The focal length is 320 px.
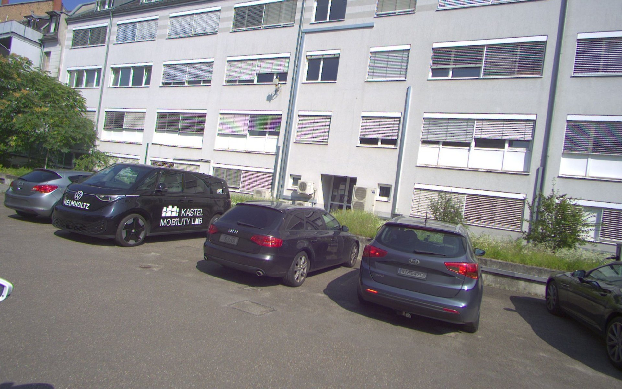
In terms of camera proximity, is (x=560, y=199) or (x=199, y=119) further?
(x=199, y=119)

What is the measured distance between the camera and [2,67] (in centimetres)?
1853

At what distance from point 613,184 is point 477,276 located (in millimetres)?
11580

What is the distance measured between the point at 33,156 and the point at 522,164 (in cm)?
2802

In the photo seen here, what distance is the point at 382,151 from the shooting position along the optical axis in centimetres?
1495

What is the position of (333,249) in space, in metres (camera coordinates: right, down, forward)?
(0.45, 0.97, 7.03)

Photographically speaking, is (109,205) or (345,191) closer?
(109,205)

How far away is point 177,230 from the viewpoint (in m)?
8.39

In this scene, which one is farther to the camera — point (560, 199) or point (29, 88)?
point (29, 88)

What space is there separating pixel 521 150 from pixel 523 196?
5.96 ft

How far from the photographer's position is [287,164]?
16848 mm

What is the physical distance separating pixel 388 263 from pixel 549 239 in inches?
376

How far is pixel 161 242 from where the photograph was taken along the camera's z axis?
822 centimetres

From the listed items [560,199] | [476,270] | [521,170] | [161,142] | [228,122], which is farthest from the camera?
[161,142]

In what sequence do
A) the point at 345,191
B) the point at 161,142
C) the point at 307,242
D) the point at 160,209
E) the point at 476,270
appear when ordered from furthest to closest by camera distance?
the point at 161,142, the point at 345,191, the point at 160,209, the point at 307,242, the point at 476,270

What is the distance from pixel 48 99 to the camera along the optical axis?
1991 centimetres

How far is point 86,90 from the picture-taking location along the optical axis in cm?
2405

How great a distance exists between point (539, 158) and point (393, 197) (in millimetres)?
5802

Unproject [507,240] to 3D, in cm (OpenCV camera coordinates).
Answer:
(647, 118, 1059)

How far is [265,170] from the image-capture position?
17.5 metres

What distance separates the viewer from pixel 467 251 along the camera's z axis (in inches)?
166

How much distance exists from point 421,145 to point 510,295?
8.48m

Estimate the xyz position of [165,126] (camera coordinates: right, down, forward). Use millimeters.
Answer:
(-10131, -5100, 22017)
